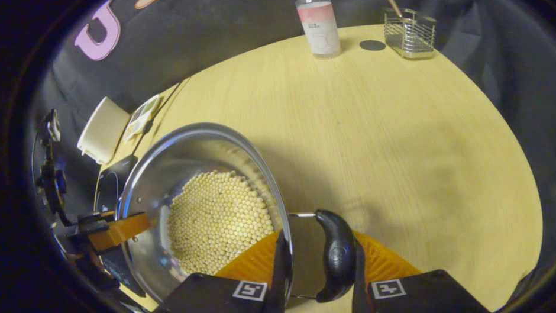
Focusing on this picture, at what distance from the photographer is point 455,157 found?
15.1 centimetres

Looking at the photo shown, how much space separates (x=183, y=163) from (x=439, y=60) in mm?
499

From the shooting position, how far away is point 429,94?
0.667 ft

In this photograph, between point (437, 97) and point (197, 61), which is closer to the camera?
point (437, 97)

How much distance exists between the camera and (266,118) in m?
0.28

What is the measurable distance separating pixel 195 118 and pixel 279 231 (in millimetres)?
322

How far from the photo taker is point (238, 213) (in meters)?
0.21

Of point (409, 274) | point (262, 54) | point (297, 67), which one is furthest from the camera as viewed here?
point (262, 54)

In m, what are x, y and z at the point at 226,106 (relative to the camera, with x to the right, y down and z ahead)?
(-0.101, -0.106, 0.340)

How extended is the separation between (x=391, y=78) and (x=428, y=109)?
0.09m

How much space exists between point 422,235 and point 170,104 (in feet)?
1.99

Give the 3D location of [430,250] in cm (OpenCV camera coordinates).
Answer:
(14.6, 11.0, 12.1)

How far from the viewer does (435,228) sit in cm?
13.0

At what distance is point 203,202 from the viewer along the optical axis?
9.43 inches

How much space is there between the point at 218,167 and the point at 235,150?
6.2cm

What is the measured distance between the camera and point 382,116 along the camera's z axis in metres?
0.22

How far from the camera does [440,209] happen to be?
0.447 ft

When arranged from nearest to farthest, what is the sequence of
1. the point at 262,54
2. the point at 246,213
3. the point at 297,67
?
the point at 246,213
the point at 297,67
the point at 262,54

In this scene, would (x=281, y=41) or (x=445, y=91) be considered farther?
(x=281, y=41)

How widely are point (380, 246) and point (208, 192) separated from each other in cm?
21.6

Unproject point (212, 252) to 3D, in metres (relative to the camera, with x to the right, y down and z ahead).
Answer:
(-0.088, 0.133, 0.200)

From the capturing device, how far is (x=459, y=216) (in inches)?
4.77

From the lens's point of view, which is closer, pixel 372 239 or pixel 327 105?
pixel 372 239
